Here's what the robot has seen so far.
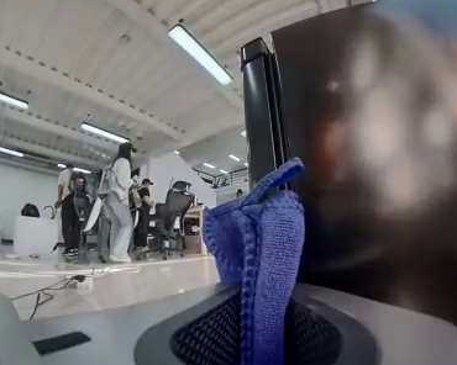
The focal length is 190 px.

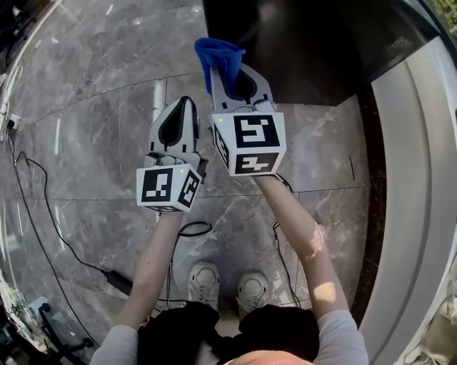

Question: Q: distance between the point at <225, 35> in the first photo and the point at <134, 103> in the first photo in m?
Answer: 2.53 meters

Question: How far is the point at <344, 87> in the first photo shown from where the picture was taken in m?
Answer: 0.10 meters

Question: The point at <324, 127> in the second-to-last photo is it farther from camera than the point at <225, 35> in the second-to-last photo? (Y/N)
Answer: N

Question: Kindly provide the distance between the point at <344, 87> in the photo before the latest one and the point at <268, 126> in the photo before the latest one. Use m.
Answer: 0.06 meters

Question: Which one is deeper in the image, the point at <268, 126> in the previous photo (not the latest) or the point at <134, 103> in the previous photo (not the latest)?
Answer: the point at <134, 103> in the previous photo (not the latest)

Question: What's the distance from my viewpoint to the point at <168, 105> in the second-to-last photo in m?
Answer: 4.09 meters

